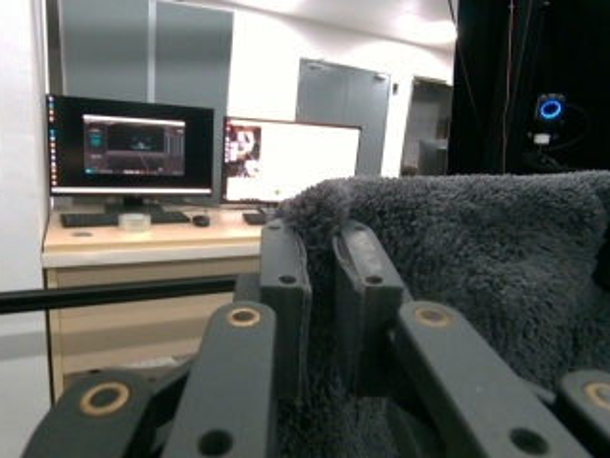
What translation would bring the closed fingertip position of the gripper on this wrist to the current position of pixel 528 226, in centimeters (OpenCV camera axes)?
(7.9, -0.9, 4.0)

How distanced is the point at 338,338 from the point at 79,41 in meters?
1.862

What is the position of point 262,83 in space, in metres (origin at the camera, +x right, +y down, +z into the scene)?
(-0.453, -1.516, 4.278)

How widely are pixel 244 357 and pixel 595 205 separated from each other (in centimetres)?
14.6

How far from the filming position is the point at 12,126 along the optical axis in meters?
0.982

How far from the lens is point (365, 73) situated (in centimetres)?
514.6

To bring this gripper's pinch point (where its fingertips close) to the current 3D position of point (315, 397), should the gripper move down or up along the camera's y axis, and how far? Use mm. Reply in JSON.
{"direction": "down", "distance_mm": 33}

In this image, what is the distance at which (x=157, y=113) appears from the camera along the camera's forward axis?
1533 millimetres

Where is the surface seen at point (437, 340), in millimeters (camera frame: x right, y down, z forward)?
(21, 18, 67)

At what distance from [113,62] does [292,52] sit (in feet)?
10.116

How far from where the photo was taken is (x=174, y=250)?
123.3 cm

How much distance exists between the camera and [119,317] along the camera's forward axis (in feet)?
4.122

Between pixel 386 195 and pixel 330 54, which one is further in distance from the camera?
pixel 330 54

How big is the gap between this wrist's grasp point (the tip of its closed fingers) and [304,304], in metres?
0.033

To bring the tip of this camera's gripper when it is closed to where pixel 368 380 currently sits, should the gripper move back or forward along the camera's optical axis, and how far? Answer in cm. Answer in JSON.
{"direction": "back", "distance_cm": 3.2}

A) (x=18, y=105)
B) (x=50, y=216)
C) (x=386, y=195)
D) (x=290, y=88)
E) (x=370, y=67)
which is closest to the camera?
(x=386, y=195)

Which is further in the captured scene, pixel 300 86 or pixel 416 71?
pixel 416 71

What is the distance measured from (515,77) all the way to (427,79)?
4665mm

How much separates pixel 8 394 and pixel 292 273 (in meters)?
1.392

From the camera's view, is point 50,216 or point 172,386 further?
point 50,216

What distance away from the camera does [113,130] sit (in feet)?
4.811

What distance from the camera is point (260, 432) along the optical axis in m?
0.047

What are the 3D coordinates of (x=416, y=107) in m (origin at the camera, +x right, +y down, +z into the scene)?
(1.480, -1.623, 5.680)

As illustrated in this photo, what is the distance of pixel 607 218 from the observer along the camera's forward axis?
0.501 ft

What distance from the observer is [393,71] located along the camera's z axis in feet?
17.433

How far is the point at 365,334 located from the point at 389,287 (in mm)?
10

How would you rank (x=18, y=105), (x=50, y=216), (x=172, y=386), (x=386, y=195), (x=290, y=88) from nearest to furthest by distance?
(x=172, y=386)
(x=386, y=195)
(x=18, y=105)
(x=50, y=216)
(x=290, y=88)
